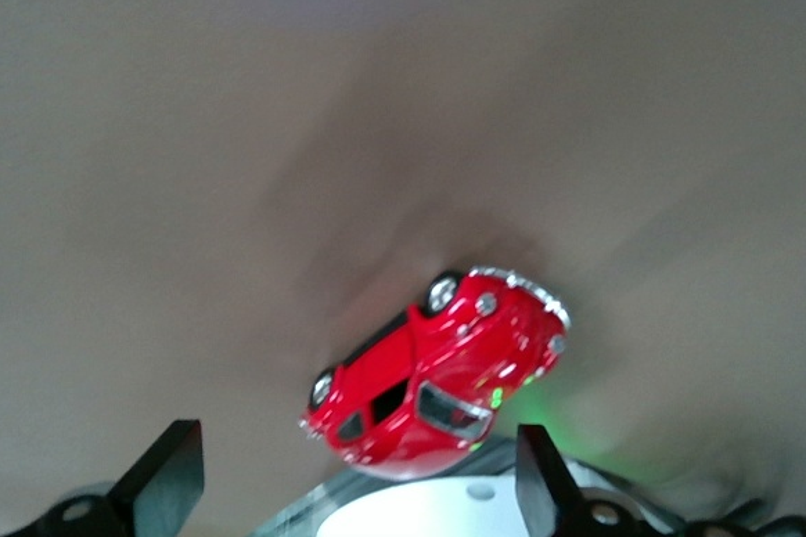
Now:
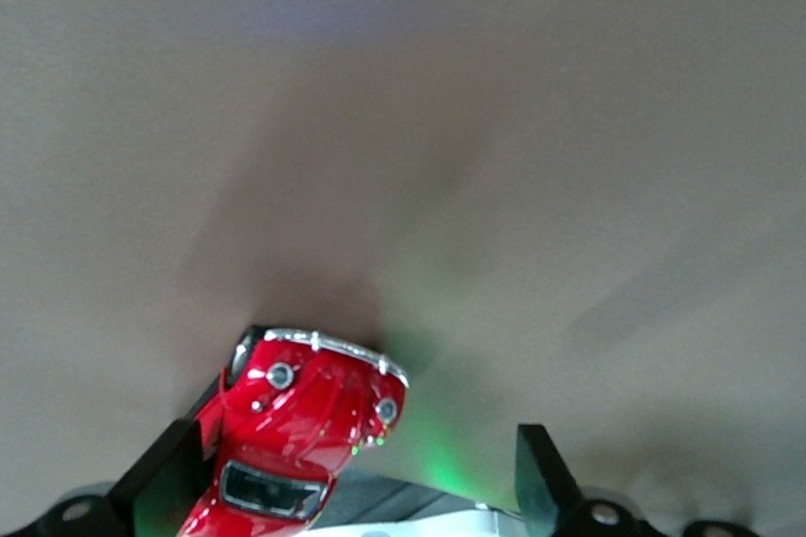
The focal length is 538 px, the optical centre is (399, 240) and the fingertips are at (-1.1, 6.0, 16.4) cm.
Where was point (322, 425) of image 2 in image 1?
[504, 355]
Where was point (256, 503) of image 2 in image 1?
[439, 422]
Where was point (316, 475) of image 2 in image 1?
[485, 403]
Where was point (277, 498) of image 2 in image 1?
[454, 420]
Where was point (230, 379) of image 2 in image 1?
[432, 310]
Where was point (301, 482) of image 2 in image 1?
[473, 408]
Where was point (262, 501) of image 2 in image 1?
[443, 421]
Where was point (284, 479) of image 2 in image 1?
[462, 404]
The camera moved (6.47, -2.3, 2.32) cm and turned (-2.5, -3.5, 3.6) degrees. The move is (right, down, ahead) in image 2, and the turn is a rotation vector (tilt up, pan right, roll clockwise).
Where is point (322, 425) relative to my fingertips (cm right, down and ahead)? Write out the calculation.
Match in image 1: (504, 355)
Lens distortion: small
Without the rotation = (504, 355) rotated by (2.5, 3.5, -3.6) degrees = (544, 324)
Shift in x = 544 - 322 = 222 px
Pixels from centre = 544 - 399 = 145 px
Depth = (focal length * move right - pixels from centre * move ahead) / shift = (538 * 6.47 - 145 * 2.32) / 222 = (3480.86 - 336.4) / 222 = 3144.46 / 222 = 14.2 cm
Right of the camera = (x - centre x) * depth / focal length = (322 - 399) * 14.2 / 538 = -2.0 cm
Down from the camera = (y - centre y) * depth / focal length = (425 - 240) * 14.2 / 538 = 4.9 cm
From the fingertips = (right, down, depth) - fingertips = (-2.0, 4.9, 14.2) - (-1.1, 6.0, 16.4) = (-0.9, -1.1, -2.2) cm
Between the fingers? maybe
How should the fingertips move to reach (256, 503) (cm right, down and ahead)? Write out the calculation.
Match in image 1: (439, 422)
Lens distortion: small
Without the rotation = (439, 422) rotated by (2.5, 3.5, -3.6) degrees = (482, 394)
Shift in x = 482 - 256 = 226 px
Pixels from centre = 482 - 399 = 83 px
Depth = (focal length * move right - pixels from centre * move ahead) / shift = (538 * 6.47 - 83 * 2.32) / 226 = (3480.86 - 192.56) / 226 = 3288.3 / 226 = 14.6 cm
Right of the camera = (x - centre x) * depth / focal length = (256 - 399) * 14.6 / 538 = -3.9 cm
Down from the camera = (y - centre y) * depth / focal length = (503 - 240) * 14.6 / 538 = 7.1 cm
From the fingertips = (right, down, depth) - fingertips = (-3.9, 7.1, 14.6) - (-1.1, 6.0, 16.4) = (-2.8, 1.1, -1.8) cm
Between the fingers? maybe
